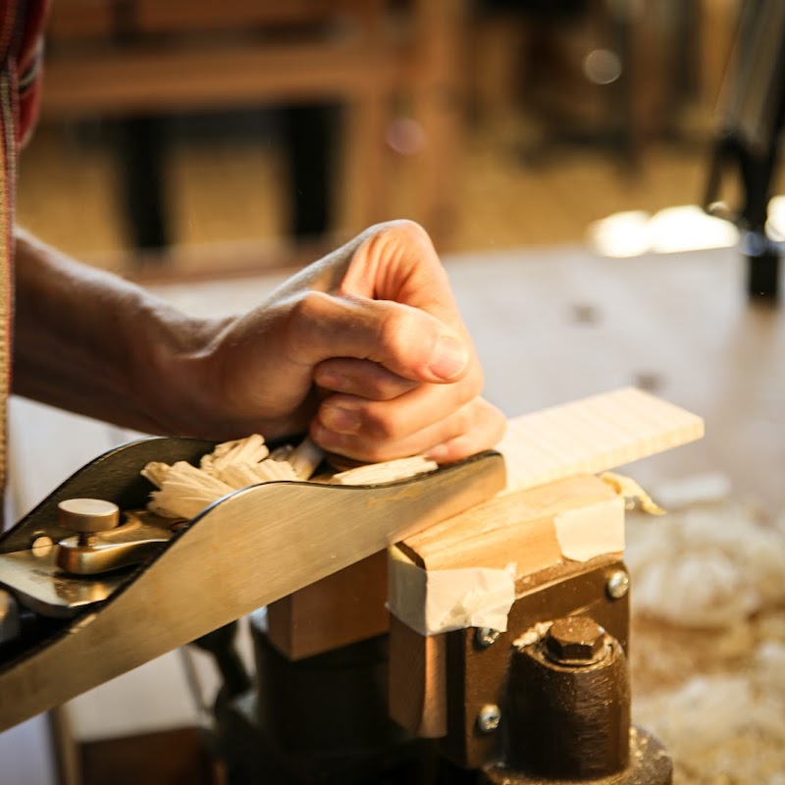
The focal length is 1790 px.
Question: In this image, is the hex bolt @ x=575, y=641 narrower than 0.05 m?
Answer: yes

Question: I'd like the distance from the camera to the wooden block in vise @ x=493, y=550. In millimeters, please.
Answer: 694 mm

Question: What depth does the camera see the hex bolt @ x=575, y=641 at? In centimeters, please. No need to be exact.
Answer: 66 cm

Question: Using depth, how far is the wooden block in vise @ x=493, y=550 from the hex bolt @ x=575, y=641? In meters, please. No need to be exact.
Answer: 0.05 m

